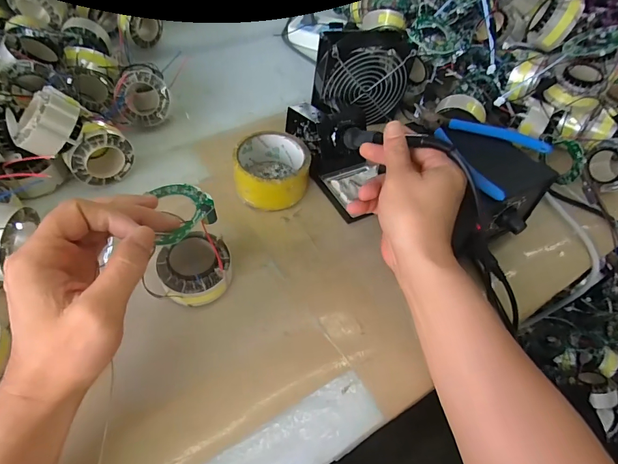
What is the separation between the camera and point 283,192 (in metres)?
0.410

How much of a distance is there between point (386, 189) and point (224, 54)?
19.57 inches

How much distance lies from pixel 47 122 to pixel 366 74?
0.357 meters

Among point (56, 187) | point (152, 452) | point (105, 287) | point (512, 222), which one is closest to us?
point (105, 287)

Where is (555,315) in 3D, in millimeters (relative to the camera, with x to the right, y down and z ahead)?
(489, 165, 748)

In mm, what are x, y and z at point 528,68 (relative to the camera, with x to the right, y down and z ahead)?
(284, -211, 488)

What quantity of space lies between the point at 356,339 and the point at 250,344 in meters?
0.100

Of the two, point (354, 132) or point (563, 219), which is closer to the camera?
point (354, 132)

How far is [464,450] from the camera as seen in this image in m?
0.303

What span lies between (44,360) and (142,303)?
0.379 feet

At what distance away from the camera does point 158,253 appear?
347mm

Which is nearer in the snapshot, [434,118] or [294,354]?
[294,354]

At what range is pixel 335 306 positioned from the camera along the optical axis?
0.373 meters

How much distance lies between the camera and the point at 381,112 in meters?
0.534

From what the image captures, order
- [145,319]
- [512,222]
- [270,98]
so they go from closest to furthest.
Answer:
[145,319] → [512,222] → [270,98]

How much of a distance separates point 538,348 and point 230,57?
79.8cm

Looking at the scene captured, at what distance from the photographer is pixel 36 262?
214 mm

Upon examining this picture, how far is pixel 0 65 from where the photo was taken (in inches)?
15.63

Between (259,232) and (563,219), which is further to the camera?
(563,219)

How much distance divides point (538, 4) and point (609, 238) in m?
0.320

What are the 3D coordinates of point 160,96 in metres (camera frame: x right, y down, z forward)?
(-0.190, -0.172, 0.480)

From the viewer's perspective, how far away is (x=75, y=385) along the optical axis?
0.722ft

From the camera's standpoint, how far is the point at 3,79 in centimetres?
40.1
